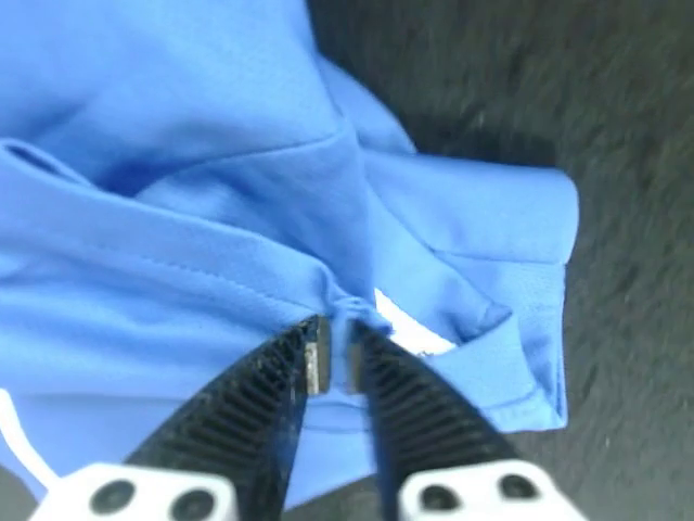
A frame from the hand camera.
The distance between the lens and the point at column 215, row 502 is 7.4 centimeters.
Ranking the point at column 405, row 409 and the point at column 358, row 97 by depth, the farther comes out as the point at column 358, row 97.
The z-distance from the camera to the point at column 599, row 65 is 12.9 centimeters.
The point at column 478, row 110 lies at roughly 13.5 centimeters from the camera.
The point at column 509, row 102 appears at a camera distance of 13.4 centimeters.
The Euclidean distance from the point at column 599, row 65 to the point at column 478, row 110 measures 3.2 centimeters.
Seen from the camera, the point at column 225, row 193 lies at a depth of 13.5 centimeters.
